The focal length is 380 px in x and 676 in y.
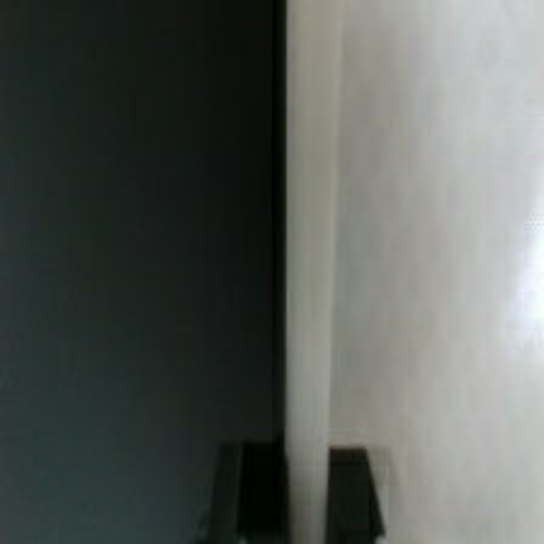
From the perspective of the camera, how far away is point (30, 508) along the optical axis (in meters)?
0.130
